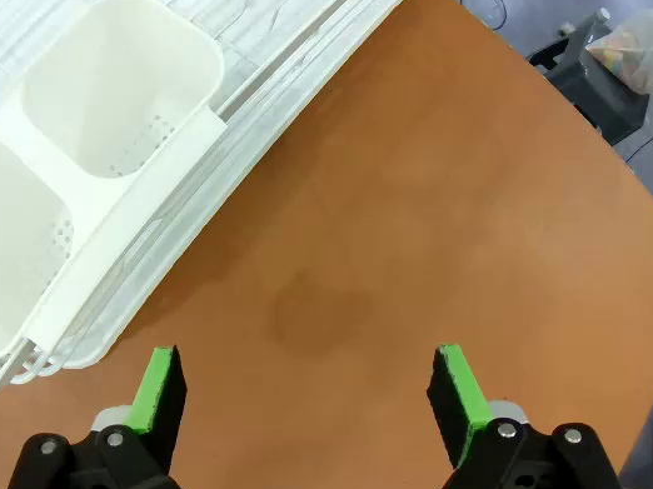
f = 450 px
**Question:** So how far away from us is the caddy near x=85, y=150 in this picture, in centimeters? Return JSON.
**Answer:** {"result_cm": 27.9}

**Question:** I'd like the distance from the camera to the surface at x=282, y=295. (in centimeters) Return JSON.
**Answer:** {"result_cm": 30.8}

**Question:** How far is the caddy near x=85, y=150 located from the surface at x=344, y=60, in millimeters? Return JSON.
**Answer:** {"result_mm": 198}

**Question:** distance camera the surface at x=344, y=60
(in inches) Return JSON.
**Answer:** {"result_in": 12.5}

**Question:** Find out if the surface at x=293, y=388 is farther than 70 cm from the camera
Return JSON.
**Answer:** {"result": false}

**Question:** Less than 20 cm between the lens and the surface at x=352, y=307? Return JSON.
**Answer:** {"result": false}

